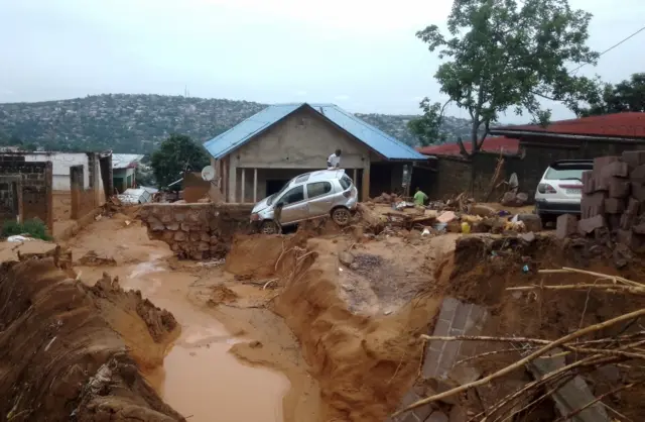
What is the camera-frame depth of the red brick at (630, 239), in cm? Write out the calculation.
Opposite edges: (616, 238), (644, 241)
True size across the view: about 37.1 cm
Apparent size = sqrt((644 - 616)^2 + (241 - 238)^2) = 28 px
Focal length: about 570 px
Distance from the camera = focal length * true size / apparent size = 570 * 37.1 / 28 = 755.2 cm
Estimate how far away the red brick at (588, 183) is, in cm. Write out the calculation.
Opposite edges: (587, 170), (588, 193)
True size across the view: about 34.0 cm
Apparent size = sqrt((588 - 587)^2 + (193 - 170)^2) = 23 px
Distance from the camera = focal length * true size / apparent size = 570 * 34.0 / 23 = 842.6 cm
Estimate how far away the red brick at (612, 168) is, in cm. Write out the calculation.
Opposite edges: (600, 170), (628, 170)
True size across the view: about 37.3 cm
Apparent size = 628 - 600 = 28 px
Distance from the camera = focal length * true size / apparent size = 570 * 37.3 / 28 = 759.3 cm
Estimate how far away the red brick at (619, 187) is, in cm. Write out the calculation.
Opposite edges: (607, 188), (630, 188)
True size across the view: about 29.4 cm
Apparent size = 630 - 607 = 23 px
Distance from the camera = focal length * true size / apparent size = 570 * 29.4 / 23 = 728.6 cm
